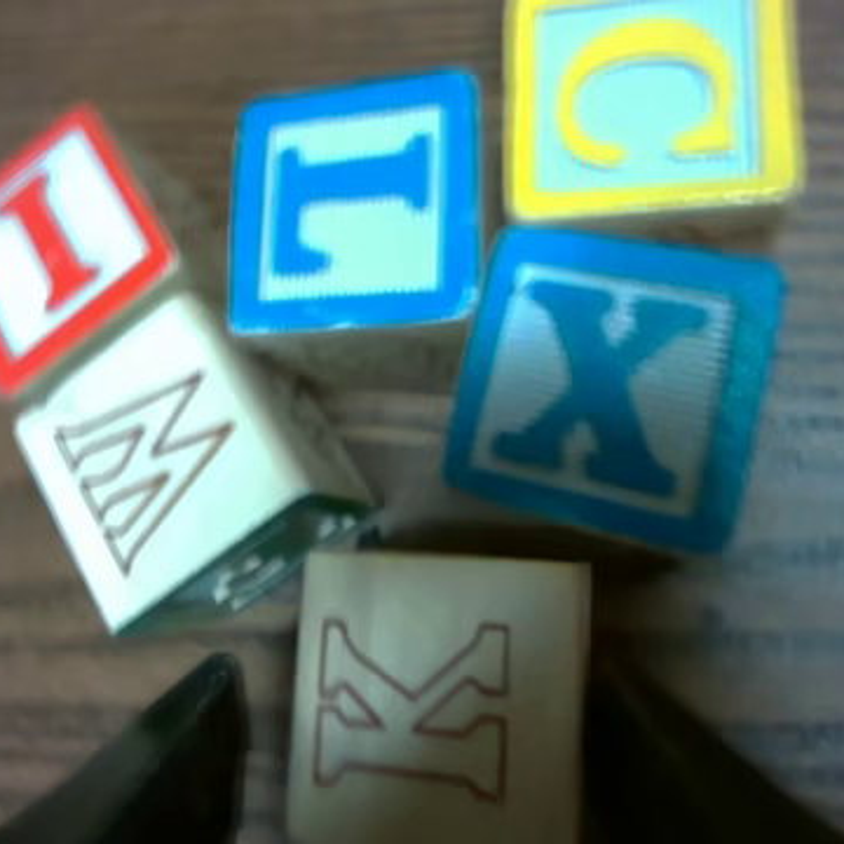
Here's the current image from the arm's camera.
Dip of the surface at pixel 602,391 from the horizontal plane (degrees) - 1°
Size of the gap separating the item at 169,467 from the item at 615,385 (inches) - 0.6 inches
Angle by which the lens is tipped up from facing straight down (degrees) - 17°
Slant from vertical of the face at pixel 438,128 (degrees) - 88°
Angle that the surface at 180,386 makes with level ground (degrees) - 1°
